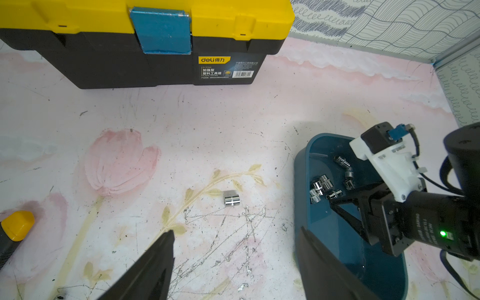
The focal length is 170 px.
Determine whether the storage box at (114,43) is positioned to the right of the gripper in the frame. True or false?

false

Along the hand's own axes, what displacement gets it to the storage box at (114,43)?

left by 15.5 cm, then up by 10.1 cm, then forward by 18.3 cm

